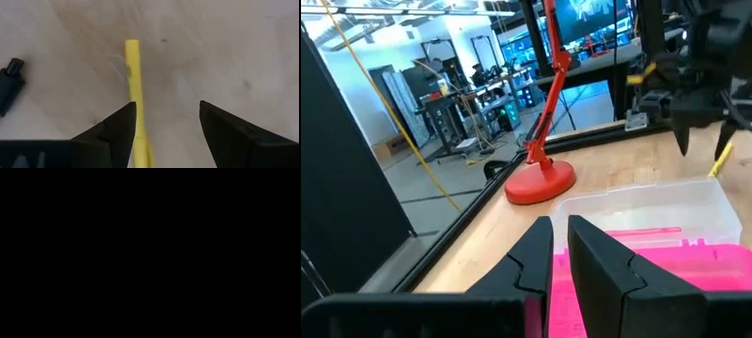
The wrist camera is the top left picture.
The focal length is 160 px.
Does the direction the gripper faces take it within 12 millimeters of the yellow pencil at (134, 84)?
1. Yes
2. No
2
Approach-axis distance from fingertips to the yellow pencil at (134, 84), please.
14 millimeters
